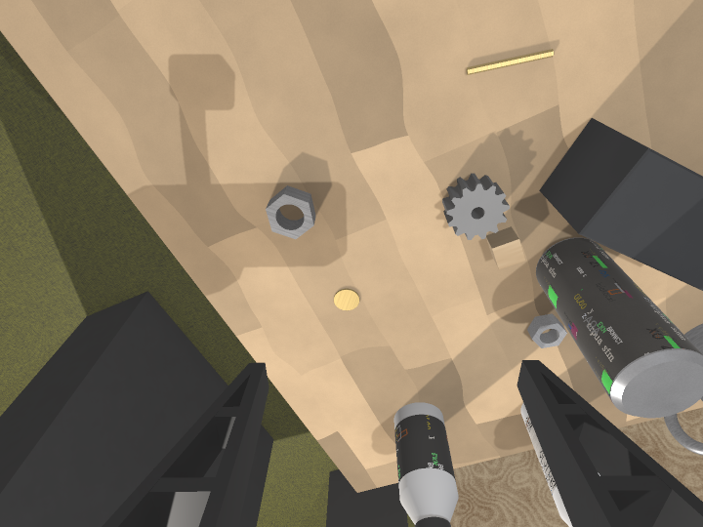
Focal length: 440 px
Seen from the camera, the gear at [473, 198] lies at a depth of 30.5 centimetres.
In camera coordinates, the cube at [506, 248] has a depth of 32.6 centimetres.
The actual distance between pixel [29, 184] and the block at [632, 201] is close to 144.9 centimetres.
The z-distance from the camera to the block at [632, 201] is 25.1 centimetres.
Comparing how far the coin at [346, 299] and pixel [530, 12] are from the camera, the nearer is pixel [530, 12].
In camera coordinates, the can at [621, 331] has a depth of 25.3 centimetres.
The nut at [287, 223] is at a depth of 33.3 centimetres.
